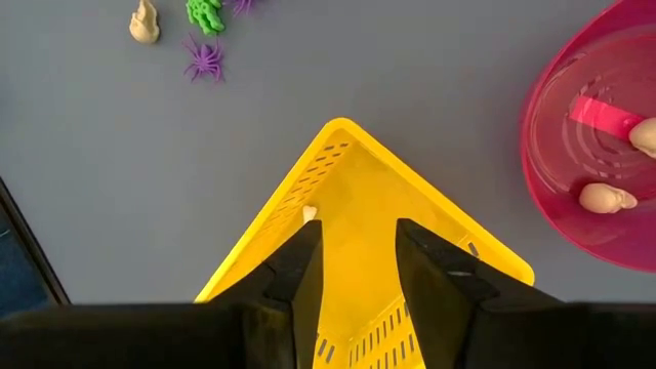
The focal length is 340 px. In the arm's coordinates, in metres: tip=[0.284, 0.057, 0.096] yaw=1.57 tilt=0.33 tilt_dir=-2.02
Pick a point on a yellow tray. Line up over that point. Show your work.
Yellow tray: pixel (358, 205)
Spot straight below the gripper: (392, 180)
Gap right in the picture ≈ -0.020 m
Gap up in the picture ≈ -0.018 m
Picture right, in the arm's axes = (cos(yaw), sin(yaw)) = (cos(1.57), sin(1.57)) = (0.001, 1.000)
Picture up, in the arm's axes = (-sin(yaw), cos(yaw)) = (-1.000, 0.001)
Move = gap right × picture right + gap up × picture up = -0.020 × (0.001, 1.000) + (-0.018) × (-1.000, 0.001) = (0.018, -0.020) m
Target = tip + move = (0.284, 0.057) + (0.018, -0.020) = (0.302, 0.037) m
Length of the move = √(0.018² + (-0.020)²) = 0.027 m
Lined up to begin with (within 0.02 m)? 0.027 ≥ 0.02, so no
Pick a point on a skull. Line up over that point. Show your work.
Skull: pixel (601, 198)
Spot straight below the gripper: (392, 180)
Gap right in the picture ≈ 0.103 m
Gap up in the picture ≈ -0.001 m
Picture right, in the arm's axes = (cos(yaw), sin(yaw)) = (cos(1.57), sin(1.57)) = (0.001, 1.000)
Picture up, in the arm's axes = (-sin(yaw), cos(yaw)) = (-1.000, 0.001)
Move = gap right × picture right + gap up × picture up = 0.103 × (0.001, 1.000) + (-0.001) × (-1.000, 0.001) = (0.001, 0.103) m
Target = tip + move = (0.284, 0.057) + (0.001, 0.103) = (0.285, 0.160) m
Length of the move = √(0.001² + 0.103²) = 0.103 m
Lined up to begin with (within 0.02 m)? 0.103 ≥ 0.02, so no
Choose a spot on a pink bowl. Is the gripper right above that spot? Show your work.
Pink bowl: pixel (574, 205)
Spot straight below the gripper: (392, 180)
Gap right in the picture ≈ 0.095 m
Gap up in the picture ≈ -0.008 m
Picture right, in the arm's axes = (cos(yaw), sin(yaw)) = (cos(1.57), sin(1.57)) = (0.001, 1.000)
Picture up, in the arm's axes = (-sin(yaw), cos(yaw)) = (-1.000, 0.001)
Move = gap right × picture right + gap up × picture up = 0.095 × (0.001, 1.000) + (-0.008) × (-1.000, 0.001) = (0.008, 0.095) m
Target = tip + move = (0.284, 0.057) + (0.008, 0.095) = (0.292, 0.152) m
Length of the move = √(0.008² + 0.095²) = 0.095 m
Lined up (within 0.02 m)? 0.095 ≥ 0.02, so no
